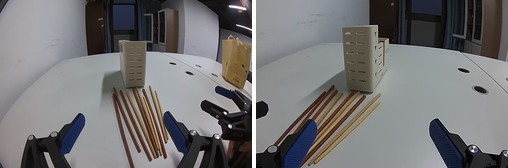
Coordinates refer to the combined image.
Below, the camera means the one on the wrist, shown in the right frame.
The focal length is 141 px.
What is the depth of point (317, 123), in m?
0.25
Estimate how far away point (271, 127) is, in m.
0.23
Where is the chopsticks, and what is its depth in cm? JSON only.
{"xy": [337, 120], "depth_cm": 26.5}
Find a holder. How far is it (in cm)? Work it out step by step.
Position in the image: (362, 64)
Edges: (364, 25), (368, 92)
Apparent size = sqrt((368 - 364)^2 + (92 - 25)^2) = 67 px
True size ≈ 16.2 cm
Distance = focal length * true size / apparent size = 141 * 16.2 / 67 = 34.1 cm
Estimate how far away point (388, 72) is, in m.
0.51
